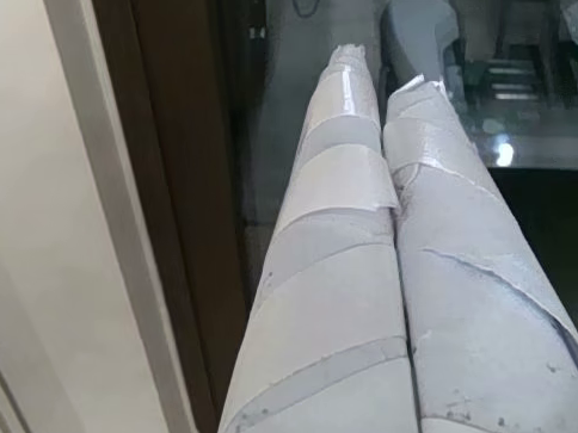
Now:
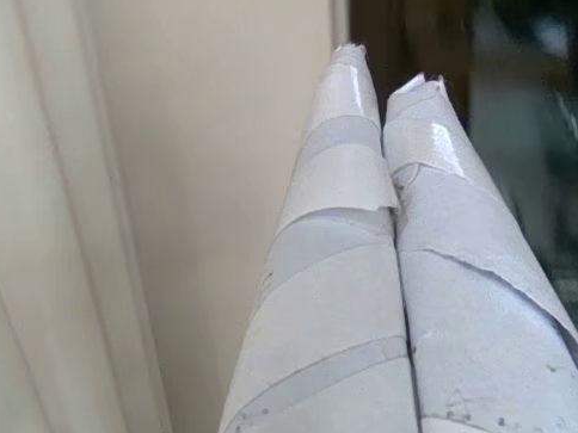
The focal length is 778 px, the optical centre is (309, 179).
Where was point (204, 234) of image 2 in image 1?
out of view
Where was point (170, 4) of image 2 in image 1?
out of view
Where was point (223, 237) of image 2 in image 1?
out of view
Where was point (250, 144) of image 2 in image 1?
out of view
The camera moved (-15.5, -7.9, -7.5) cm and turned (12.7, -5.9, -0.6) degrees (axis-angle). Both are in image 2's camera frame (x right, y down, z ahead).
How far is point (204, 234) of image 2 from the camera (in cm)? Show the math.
Match in image 1: out of view, so can't triangulate
Estimated depth ≈ 70.1 cm
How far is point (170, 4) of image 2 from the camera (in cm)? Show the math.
Match in image 1: out of view, so can't triangulate
Estimated depth ≈ 57.3 cm
